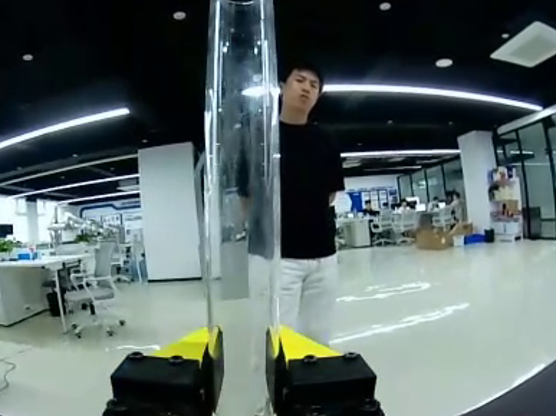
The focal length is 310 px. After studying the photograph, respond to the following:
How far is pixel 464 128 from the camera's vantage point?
5.270m

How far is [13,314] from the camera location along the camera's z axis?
2291 mm

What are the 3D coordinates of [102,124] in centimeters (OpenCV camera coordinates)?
(-269.8, -134.7, 404.6)

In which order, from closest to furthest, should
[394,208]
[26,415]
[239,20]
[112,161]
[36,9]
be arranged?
[239,20] < [26,415] < [36,9] < [112,161] < [394,208]

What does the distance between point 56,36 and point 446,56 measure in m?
4.403

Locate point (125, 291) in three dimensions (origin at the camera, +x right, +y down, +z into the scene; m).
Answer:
(-2.275, 1.262, 4.037)

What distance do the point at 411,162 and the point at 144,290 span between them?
5513 millimetres

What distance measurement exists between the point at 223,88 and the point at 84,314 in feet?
11.410

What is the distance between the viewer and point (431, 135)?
5606 mm

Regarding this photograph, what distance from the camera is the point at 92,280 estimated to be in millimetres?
2606

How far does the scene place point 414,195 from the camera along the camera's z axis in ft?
19.126

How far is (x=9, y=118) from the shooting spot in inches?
105.90

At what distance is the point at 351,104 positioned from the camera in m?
4.585

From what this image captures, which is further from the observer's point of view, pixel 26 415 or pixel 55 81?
pixel 55 81

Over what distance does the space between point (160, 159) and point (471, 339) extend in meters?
4.976

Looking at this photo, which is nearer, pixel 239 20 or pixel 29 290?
pixel 239 20

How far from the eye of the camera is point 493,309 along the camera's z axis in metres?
2.163
